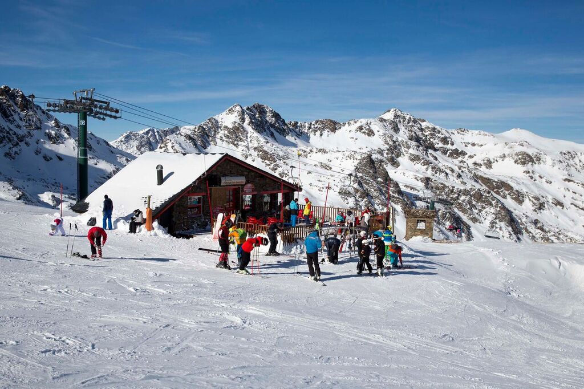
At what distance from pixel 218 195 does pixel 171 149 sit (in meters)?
58.1

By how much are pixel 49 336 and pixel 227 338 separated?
2810mm

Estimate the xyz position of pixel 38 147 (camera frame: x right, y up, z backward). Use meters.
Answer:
(-39.50, 7.33, -65.81)

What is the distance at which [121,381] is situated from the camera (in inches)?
210

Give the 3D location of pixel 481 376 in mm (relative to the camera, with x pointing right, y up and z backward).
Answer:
(3382, -3239, -7531)

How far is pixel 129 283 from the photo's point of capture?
10703 mm

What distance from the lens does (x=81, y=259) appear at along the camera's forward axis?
43.2ft

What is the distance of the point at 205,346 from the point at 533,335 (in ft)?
29.5

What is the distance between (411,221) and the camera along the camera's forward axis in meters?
31.5

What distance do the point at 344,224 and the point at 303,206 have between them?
576 cm

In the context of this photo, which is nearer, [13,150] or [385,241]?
[385,241]

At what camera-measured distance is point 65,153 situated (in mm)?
69625

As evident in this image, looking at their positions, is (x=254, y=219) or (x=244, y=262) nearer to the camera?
(x=244, y=262)

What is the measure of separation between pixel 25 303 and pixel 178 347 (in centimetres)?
355

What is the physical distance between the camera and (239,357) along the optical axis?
6.70 m

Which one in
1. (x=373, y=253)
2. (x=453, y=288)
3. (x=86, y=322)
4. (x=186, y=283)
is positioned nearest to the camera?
(x=86, y=322)

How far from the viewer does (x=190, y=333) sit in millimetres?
7520

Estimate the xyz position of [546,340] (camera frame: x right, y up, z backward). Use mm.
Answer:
(6552, -3772, -10891)

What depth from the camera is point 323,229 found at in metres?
20.9

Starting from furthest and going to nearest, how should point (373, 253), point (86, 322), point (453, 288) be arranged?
1. point (373, 253)
2. point (453, 288)
3. point (86, 322)

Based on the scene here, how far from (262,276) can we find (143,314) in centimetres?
557

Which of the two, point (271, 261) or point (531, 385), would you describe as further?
point (271, 261)

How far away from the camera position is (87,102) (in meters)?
31.7
